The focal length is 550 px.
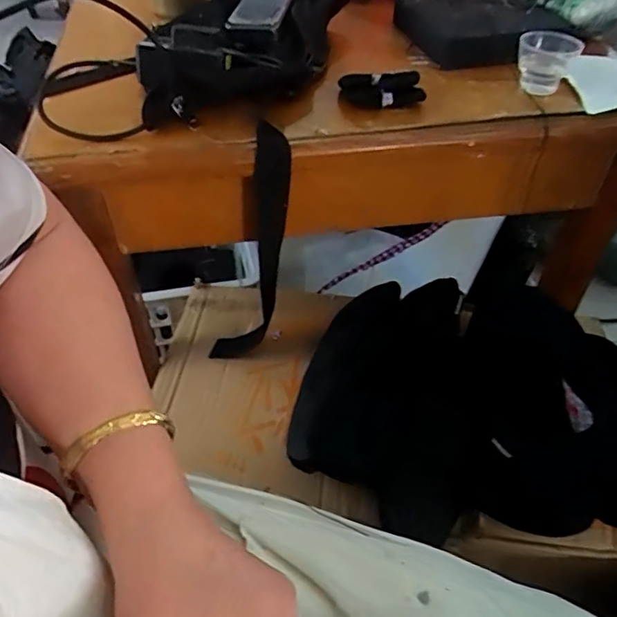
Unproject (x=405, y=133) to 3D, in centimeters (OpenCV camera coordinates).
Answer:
(8.6, -15.6, 49.1)

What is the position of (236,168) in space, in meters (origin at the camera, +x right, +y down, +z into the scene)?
(-0.062, -0.120, 0.475)

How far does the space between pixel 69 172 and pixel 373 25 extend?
0.392 metres

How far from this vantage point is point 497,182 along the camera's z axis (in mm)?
550

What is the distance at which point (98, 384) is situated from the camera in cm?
27.9

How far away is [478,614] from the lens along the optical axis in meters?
0.326

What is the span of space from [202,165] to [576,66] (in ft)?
1.213

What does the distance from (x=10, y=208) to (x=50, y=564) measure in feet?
0.540

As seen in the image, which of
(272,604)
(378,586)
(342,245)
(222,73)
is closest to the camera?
(272,604)

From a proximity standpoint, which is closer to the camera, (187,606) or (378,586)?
(187,606)

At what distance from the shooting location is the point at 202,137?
471 mm

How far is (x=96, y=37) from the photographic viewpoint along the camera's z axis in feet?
2.922

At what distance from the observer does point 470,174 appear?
1.739 feet

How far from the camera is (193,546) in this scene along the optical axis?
0.248 metres

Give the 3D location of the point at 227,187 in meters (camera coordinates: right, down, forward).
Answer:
(-0.073, -0.108, 0.495)

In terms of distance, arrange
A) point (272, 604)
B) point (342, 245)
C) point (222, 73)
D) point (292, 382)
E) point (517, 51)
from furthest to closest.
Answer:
point (342, 245) → point (292, 382) → point (517, 51) → point (222, 73) → point (272, 604)

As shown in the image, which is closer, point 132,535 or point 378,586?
point 132,535

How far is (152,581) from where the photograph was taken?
24.1 cm

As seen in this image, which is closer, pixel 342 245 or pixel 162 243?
pixel 162 243

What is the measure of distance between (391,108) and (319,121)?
6.7cm

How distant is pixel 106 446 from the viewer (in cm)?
26.9

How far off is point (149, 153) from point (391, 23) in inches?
13.87
